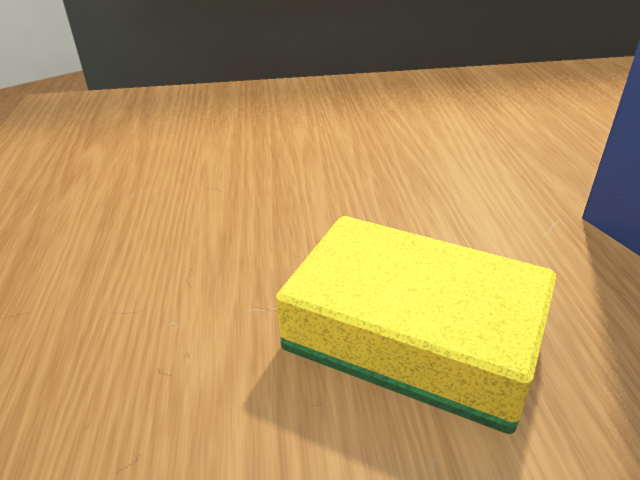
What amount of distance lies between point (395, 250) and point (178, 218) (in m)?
0.135

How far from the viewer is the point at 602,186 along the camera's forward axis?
0.902 ft

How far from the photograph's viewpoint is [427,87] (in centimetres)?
44.8

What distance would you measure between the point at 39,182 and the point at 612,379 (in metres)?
0.325

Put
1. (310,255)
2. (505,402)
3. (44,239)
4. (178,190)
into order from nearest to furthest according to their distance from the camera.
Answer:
(505,402) → (310,255) → (44,239) → (178,190)

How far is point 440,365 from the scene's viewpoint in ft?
0.603

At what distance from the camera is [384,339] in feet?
0.622

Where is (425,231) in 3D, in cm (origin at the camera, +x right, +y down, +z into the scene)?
(5.6, -0.4, 28.6)

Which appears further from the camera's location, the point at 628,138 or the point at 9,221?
the point at 9,221

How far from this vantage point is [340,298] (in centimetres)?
20.1

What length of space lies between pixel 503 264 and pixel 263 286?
0.107m

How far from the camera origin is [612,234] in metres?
0.277

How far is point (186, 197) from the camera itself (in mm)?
318

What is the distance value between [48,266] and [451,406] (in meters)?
0.202

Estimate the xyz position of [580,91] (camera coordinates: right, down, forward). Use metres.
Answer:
(0.209, -0.119, 0.434)

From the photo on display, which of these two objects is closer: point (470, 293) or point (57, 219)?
point (470, 293)

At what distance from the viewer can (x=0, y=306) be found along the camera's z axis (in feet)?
0.808
